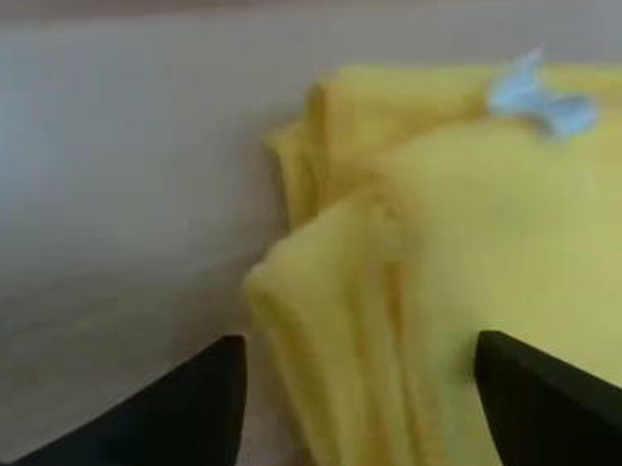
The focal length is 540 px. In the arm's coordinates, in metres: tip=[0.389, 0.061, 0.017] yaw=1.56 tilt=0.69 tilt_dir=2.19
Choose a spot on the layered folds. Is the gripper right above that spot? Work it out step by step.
Layered folds: pixel (338, 358)
Going straight down, the gripper lands at: (358, 356)
Offset right in the picture ≈ -0.010 m
Offset up in the picture ≈ 0.001 m
Picture right, in the arm's axes = (cos(yaw), sin(yaw)) = (cos(1.56), sin(1.56)) = (0.011, 1.000)
Picture up, in the arm's axes = (-sin(yaw), cos(yaw)) = (-1.000, 0.011)
Move = offset right × picture right + offset up × picture up = -0.010 × (0.011, 1.000) + 0.001 × (-1.000, 0.011) = (-0.001, -0.010) m
New position = tip + move = (0.389, 0.061) + (-0.001, -0.010) = (0.388, 0.051) m
Length of the move = √((-0.001)² + (-0.010)²) = 0.010 m
Lined up (within 0.02 m)? 0.010 < 0.02, so yes
